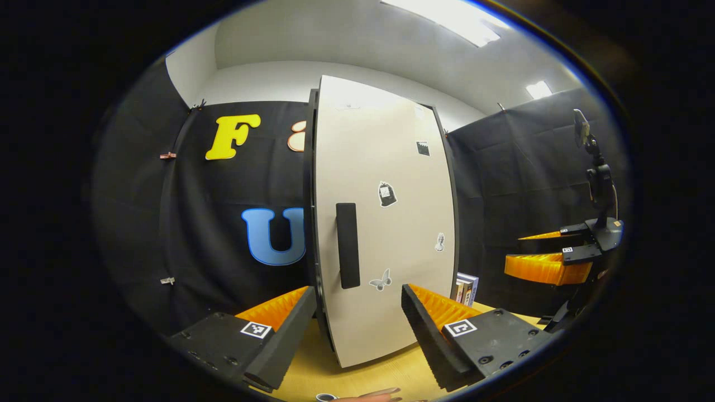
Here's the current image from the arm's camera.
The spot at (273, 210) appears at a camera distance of 75 cm.
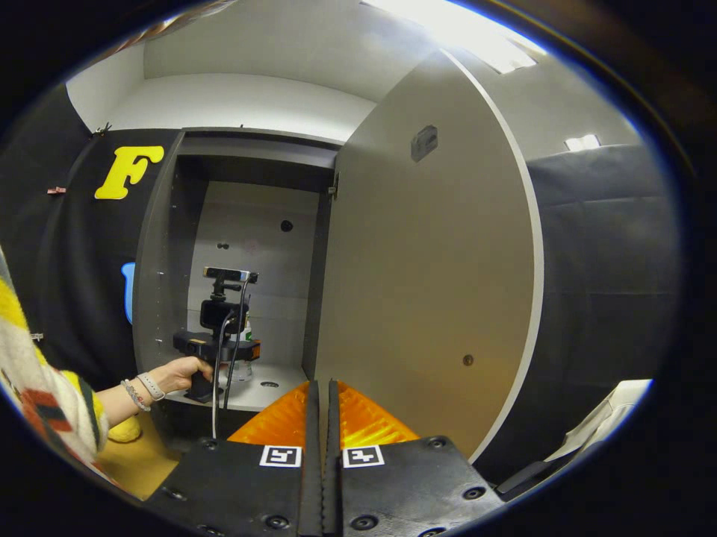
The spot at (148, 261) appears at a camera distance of 28 cm.
